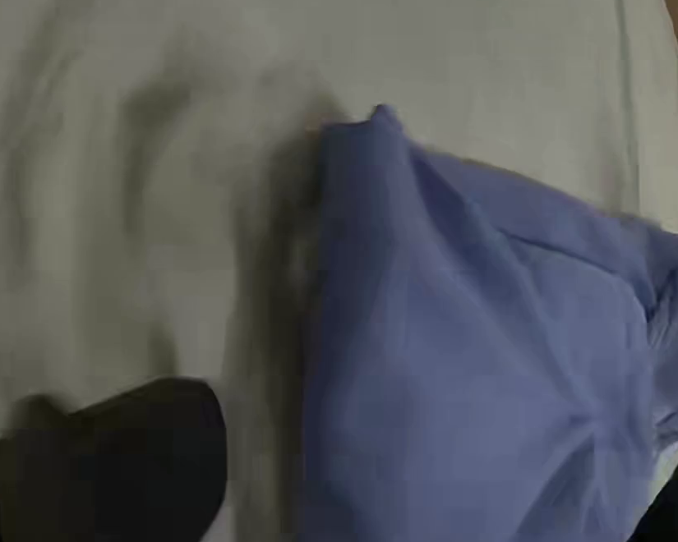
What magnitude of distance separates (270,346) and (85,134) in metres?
0.075

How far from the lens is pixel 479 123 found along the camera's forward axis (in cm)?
20.7

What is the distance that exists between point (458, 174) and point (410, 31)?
0.067 metres

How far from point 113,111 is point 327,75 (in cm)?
7.6

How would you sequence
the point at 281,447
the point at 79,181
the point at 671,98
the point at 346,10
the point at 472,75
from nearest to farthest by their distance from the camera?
the point at 79,181 < the point at 281,447 < the point at 346,10 < the point at 472,75 < the point at 671,98

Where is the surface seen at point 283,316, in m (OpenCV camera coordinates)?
(-0.017, 0.014, 0.140)

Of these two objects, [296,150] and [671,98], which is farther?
[671,98]

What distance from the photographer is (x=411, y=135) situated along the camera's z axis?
0.584 feet

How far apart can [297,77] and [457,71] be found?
0.301 feet

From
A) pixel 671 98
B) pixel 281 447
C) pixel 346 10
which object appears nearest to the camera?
pixel 281 447

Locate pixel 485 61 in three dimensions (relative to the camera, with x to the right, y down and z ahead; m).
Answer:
(0.072, -0.108, 0.214)

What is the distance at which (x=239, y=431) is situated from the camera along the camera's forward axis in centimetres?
12.9

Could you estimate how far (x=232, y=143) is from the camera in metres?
0.133

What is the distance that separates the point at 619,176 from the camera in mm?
322

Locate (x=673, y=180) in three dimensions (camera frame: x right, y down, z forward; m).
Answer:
(0.391, -0.096, 0.444)

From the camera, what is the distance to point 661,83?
1.563 ft

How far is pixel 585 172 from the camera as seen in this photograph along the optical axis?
279mm

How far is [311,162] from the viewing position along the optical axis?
0.489 ft

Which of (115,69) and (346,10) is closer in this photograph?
(115,69)

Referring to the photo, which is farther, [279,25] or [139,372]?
[279,25]

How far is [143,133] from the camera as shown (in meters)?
0.116

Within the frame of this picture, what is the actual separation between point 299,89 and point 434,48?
0.081 meters

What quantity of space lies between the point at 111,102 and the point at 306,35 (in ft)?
0.237
